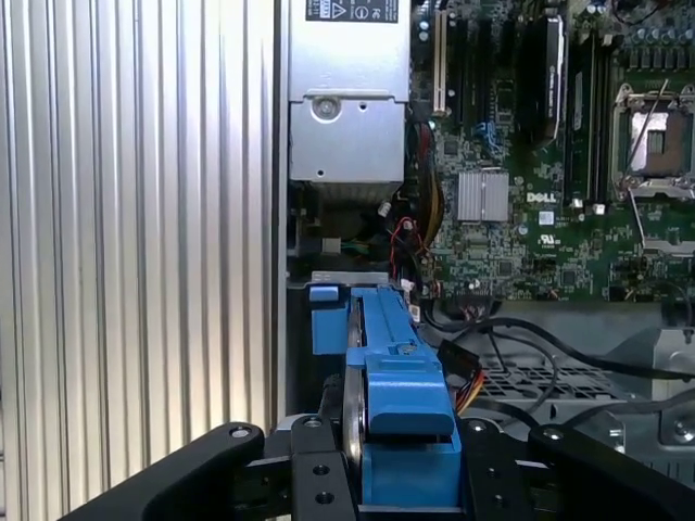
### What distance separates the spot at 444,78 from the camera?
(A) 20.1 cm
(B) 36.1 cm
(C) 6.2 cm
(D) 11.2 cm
(B)

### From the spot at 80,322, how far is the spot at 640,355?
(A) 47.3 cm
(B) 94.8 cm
(A)

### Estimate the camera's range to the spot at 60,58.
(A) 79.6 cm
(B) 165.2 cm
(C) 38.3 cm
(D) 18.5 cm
(C)

